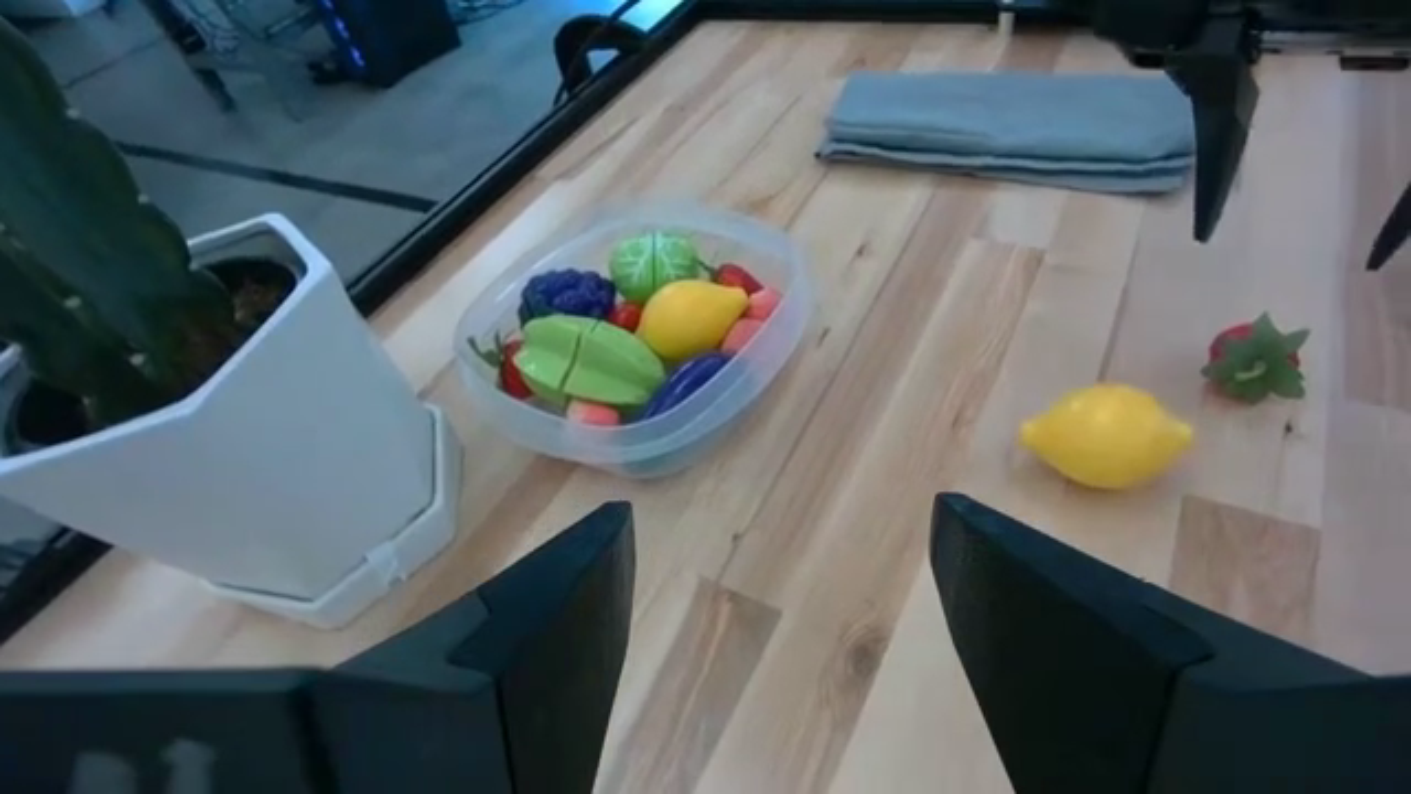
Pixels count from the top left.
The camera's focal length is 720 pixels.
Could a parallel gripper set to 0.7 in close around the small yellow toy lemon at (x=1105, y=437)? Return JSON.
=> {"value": false}
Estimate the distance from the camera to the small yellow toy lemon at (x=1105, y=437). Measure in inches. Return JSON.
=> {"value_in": 11.3}
